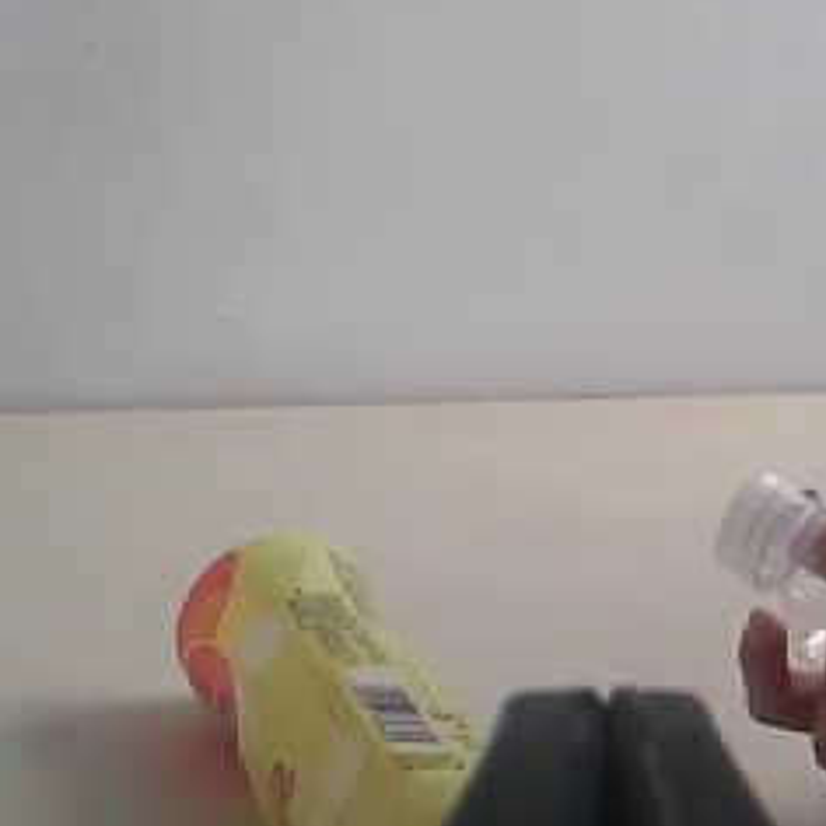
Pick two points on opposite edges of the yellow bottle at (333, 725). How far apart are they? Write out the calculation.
Actual size ≈ 5.8 cm
Edge pixels: (248, 772), (429, 673)
Size in pixels = √((429 - 248)² + (772 - 673)²) = 206 px
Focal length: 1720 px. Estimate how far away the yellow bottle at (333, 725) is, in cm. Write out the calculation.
Distance from the camera = focal length × actual size / size in pixels = 1720 × 5.8 / 206 = 48.4 cm
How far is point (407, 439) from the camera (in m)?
0.845
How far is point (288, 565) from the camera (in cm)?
55.2
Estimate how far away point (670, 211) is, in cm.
95.4
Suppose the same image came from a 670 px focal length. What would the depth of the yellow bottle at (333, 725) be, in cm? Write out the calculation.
Distance from the camera = focal length × actual size / size in pixels = 670 × 5.8 / 206 = 18.9 cm
